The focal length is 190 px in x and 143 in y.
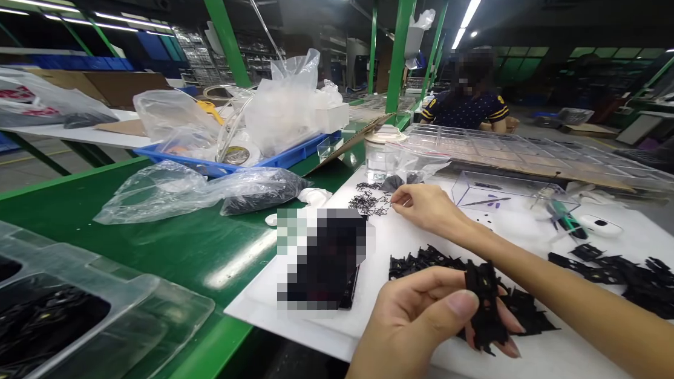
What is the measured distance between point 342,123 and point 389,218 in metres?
0.585

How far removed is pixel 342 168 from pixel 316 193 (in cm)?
27.8

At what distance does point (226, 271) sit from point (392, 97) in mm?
747

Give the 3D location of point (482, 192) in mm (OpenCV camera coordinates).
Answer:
(305, 9, 369)

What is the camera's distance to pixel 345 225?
10.94 inches

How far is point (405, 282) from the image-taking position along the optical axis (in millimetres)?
147

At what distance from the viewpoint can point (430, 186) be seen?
254mm

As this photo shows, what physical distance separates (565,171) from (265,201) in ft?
1.953

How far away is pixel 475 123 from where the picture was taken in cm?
100.4

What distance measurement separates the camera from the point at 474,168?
439 millimetres

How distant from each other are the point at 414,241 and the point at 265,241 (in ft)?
0.761

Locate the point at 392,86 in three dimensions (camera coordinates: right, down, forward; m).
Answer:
(0.186, -0.457, 0.619)

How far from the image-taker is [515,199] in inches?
13.23

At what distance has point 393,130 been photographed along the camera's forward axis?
1.324ft

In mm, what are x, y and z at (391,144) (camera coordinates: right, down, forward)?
(96, -106, 331)

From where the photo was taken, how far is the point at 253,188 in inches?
14.99

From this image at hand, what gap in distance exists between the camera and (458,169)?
0.455 meters
